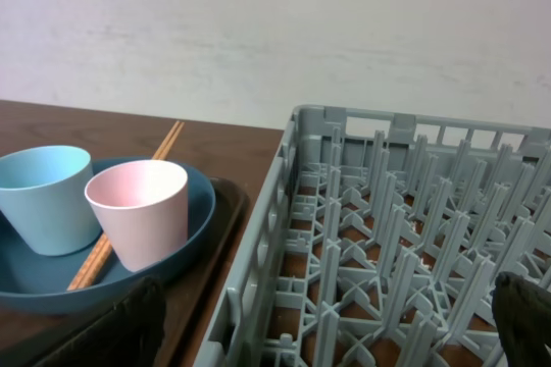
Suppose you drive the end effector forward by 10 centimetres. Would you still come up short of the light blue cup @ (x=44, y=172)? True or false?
true
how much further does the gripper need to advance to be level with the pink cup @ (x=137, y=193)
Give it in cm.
19.9
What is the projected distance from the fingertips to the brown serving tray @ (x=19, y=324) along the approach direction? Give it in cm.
11.0
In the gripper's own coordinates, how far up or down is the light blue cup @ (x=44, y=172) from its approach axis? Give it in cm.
down: 4.7
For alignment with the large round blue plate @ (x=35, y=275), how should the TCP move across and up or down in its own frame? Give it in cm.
left: 25.1, down: 12.2
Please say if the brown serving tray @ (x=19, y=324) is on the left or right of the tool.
left
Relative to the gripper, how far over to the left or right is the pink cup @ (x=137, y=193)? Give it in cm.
left: 17.1
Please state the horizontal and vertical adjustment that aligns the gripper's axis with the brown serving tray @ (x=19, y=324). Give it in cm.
left: 23.1, down: 13.3
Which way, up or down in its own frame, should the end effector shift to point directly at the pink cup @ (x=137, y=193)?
down
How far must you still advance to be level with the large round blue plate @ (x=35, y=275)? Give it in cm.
15.3
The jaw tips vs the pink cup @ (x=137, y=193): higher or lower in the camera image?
lower
